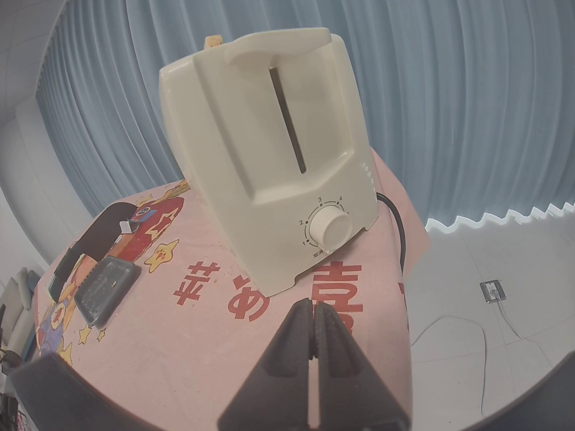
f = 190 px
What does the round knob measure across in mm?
27 mm
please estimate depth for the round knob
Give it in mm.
119 mm
